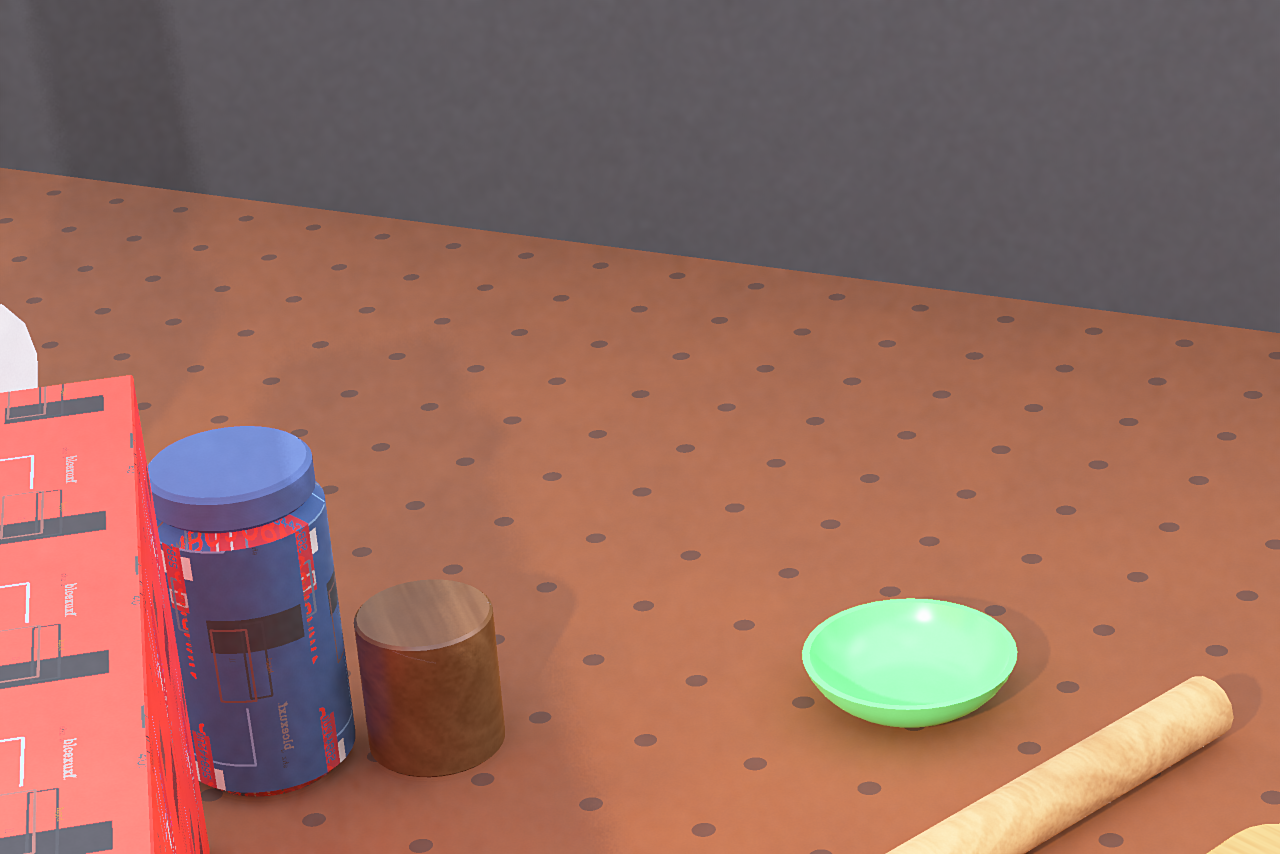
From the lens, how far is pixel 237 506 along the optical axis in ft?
3.271

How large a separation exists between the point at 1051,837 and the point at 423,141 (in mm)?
715

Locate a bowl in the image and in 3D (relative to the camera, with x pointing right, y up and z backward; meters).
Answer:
(909, 661), at (0.111, -0.096, -1.108)

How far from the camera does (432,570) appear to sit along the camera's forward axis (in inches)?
47.71

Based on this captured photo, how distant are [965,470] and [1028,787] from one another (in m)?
0.304

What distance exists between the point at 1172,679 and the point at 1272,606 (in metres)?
0.074

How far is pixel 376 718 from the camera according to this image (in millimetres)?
1059

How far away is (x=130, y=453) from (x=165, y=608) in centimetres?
7.8

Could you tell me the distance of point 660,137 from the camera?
149.6 centimetres

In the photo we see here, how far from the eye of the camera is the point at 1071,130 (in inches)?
54.47

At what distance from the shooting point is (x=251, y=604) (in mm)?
1012

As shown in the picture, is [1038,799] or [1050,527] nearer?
[1038,799]

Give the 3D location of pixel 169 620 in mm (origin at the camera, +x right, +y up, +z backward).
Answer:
(-167, -69, -957)

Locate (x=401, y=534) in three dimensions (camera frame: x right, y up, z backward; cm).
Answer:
(-11.0, -5.0, -124.5)

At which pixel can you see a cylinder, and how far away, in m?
(430, 677), 1.039 m

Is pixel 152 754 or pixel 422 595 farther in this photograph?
pixel 422 595

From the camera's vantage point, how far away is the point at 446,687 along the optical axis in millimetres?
1043

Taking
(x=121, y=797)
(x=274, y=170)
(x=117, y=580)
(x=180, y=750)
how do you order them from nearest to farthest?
(x=121, y=797) < (x=117, y=580) < (x=180, y=750) < (x=274, y=170)

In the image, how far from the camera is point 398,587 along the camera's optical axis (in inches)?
42.41
